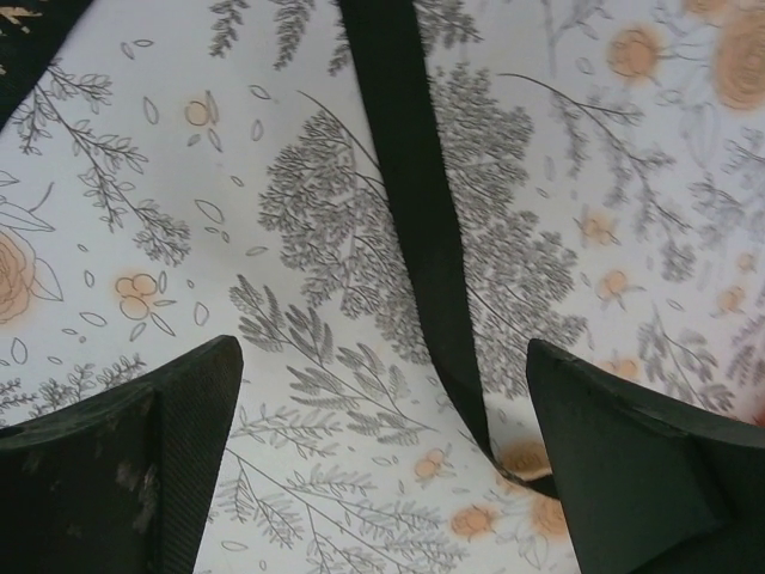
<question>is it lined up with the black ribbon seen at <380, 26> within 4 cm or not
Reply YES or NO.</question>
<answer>NO</answer>
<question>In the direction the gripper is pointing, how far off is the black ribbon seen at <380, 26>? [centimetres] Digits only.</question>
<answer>8.8</answer>
